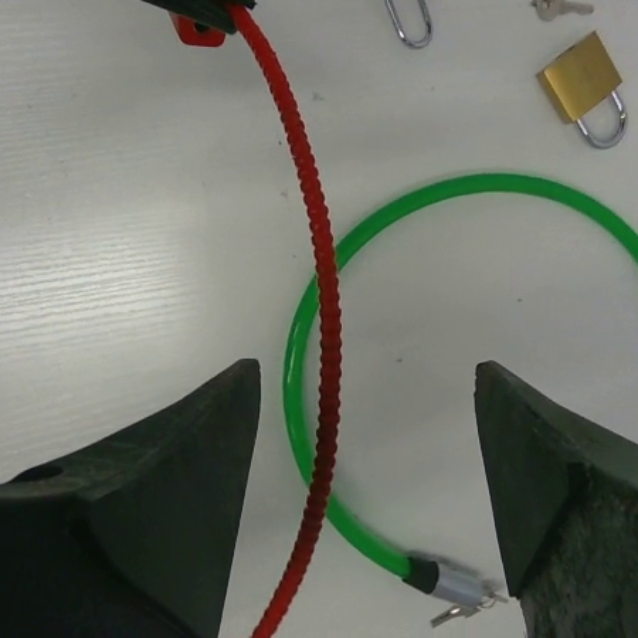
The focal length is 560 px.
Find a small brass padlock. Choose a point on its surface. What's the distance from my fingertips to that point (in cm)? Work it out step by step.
Where the fingertips would meet: at (366, 373), depth ~ 14.9 cm
Small brass padlock: at (580, 78), depth ~ 35.9 cm
Ahead = object depth - fingertip depth = 35.9 - 14.9 = 21.0 cm
Right of the fingertips ~ 13.8 cm
Down from the fingertips ~ -16.6 cm
Distance = sqrt(ahead**2 + right**2 + down**2) = sqrt(21.0**2 + 13.8**2 + (-16.6)**2) = 30.1 cm
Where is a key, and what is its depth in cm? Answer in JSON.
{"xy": [549, 3], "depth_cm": 36.2}
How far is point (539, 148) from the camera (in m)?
0.374
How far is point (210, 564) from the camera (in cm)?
10.5
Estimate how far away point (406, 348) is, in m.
0.368
